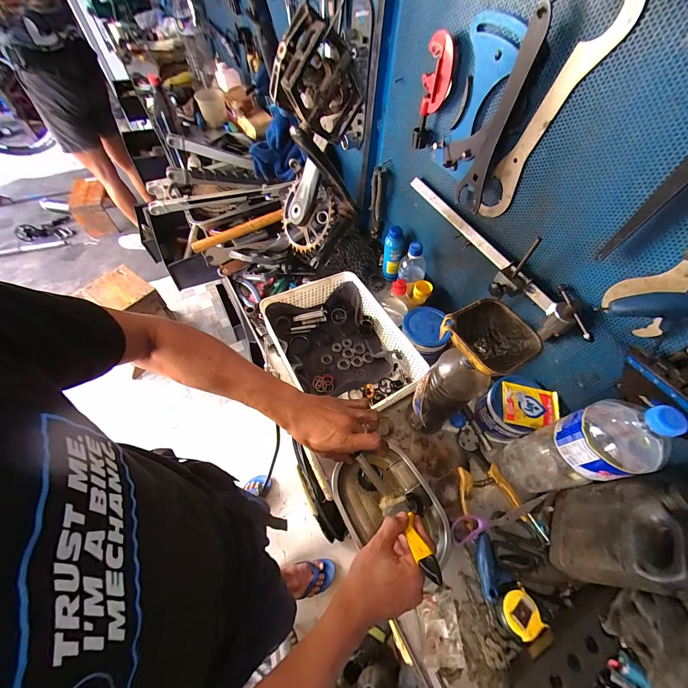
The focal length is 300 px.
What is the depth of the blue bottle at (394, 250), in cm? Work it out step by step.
Edges: (396, 225), (390, 282)
Real size parallel to the image plane ≈ 14.5 cm
Size in the image = √((396 - 390)² + (282 - 225)²) = 57 px
Distance = focal length × real size / size in the image = 300 × 14.5 / 57 = 76.3 cm
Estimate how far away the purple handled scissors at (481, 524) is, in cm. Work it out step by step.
Edges: (452, 534), (553, 499)
Real size parallel to the image plane ≈ 18.4 cm
Size in the image = √((553 - 452)² + (534 - 499)²) = 107 px
Distance = focal length × real size / size in the image = 300 × 18.4 / 107 = 51.6 cm
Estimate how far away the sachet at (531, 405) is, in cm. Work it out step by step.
Edges: (502, 405), (559, 405)
Real size parallel to the image plane ≈ 10.4 cm
Size in the image = 559 - 502 = 57 px
Distance = focal length × real size / size in the image = 300 × 10.4 / 57 = 54.7 cm
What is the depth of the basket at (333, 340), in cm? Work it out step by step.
Edges: (287, 290), (382, 409)
Real size parallel to the image plane ≈ 33.4 cm
Size in the image = √((382 - 287)² + (409 - 290)²) = 152 px
Distance = focal length × real size / size in the image = 300 × 33.4 / 152 = 65.9 cm
